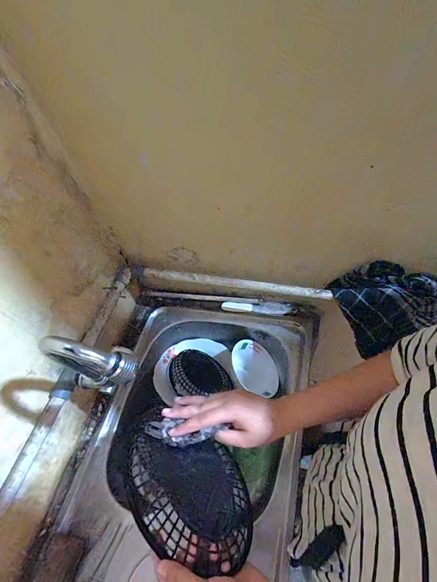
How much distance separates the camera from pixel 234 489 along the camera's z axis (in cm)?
32.4

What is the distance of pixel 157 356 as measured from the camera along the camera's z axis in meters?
0.731

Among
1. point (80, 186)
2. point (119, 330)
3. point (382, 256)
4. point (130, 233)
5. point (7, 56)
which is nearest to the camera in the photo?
point (7, 56)

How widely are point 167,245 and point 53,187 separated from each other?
21.4 centimetres

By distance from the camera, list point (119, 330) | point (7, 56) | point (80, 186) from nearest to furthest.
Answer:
1. point (7, 56)
2. point (80, 186)
3. point (119, 330)

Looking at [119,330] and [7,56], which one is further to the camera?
[119,330]

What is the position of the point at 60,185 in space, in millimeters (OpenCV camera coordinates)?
(-256, -169, 536)

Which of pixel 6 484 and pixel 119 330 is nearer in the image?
pixel 6 484

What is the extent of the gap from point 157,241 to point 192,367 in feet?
0.975

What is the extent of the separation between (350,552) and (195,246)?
55.9 centimetres

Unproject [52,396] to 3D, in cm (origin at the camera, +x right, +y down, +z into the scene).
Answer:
(-28.4, 18.7, 51.1)

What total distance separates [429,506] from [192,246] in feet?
1.850

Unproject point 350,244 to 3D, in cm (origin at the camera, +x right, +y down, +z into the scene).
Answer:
(24.3, -8.2, 50.8)

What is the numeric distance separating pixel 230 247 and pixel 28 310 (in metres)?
0.369

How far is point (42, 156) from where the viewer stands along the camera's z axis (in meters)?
0.501

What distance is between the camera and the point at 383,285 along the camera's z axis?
1.711ft

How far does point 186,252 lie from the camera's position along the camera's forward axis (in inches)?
25.84

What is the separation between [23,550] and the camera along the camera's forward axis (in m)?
0.460

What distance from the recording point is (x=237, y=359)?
28.33 inches

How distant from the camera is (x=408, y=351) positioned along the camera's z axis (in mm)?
334

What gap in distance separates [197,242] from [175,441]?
1.325ft

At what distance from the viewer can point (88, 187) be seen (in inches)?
22.63

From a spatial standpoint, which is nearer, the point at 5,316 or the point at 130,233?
the point at 5,316
